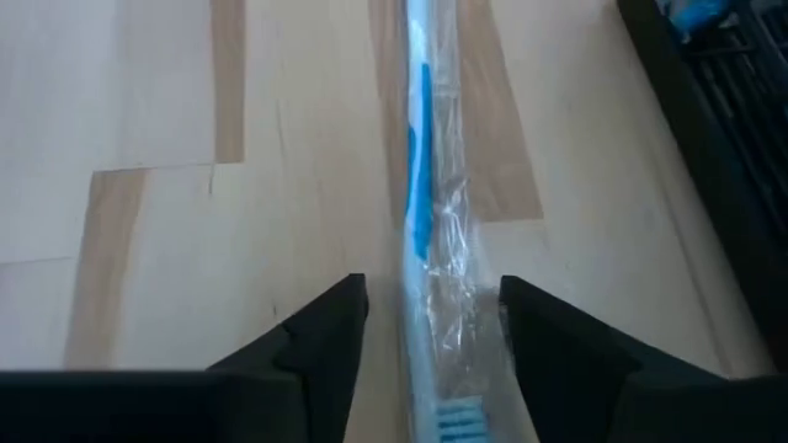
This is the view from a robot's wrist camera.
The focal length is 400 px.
Prompt: gripper-frame offset to the toothbrush? Measure in inches. Format: JSON Positive means right and up and forward.
Response: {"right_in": 0.1, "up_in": -0.9, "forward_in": -0.9}

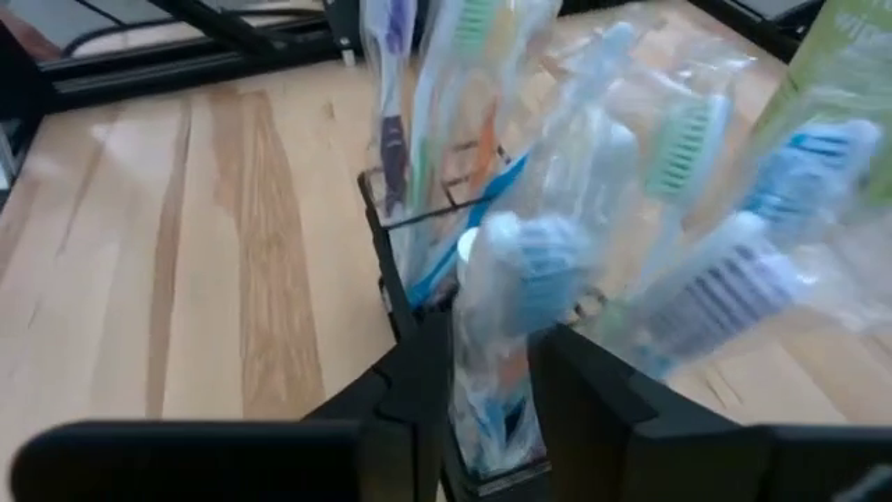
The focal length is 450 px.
Prompt: gripper-frame offset to the toothbrush seen at (694, 123)? Measure in inches. Format: JSON Use signs: + is right and up and forward.
Response: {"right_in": 2.2, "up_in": 1.8, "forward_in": 1.1}

